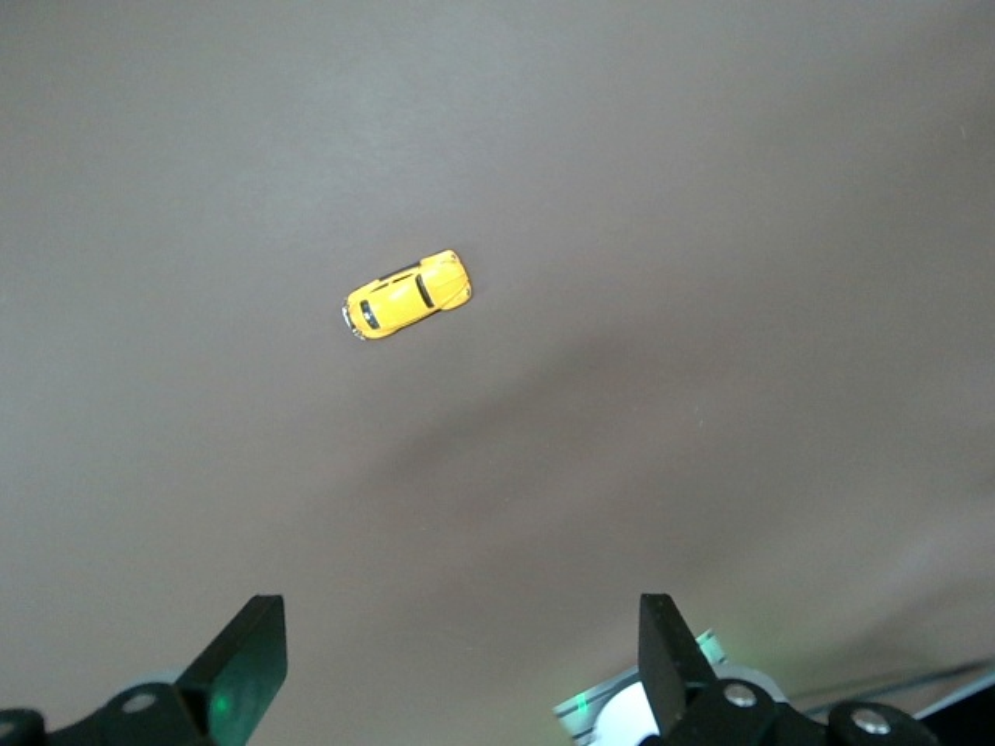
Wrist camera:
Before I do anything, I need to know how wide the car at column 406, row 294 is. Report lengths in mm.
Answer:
For the car at column 406, row 294, the width is 46 millimetres.
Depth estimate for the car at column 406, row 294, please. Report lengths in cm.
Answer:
Seen from the camera, the car at column 406, row 294 lies at a depth of 49.3 centimetres.
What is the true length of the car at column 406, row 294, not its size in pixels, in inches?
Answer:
Taking its longest dimension, the car at column 406, row 294 measures about 4.3 inches.
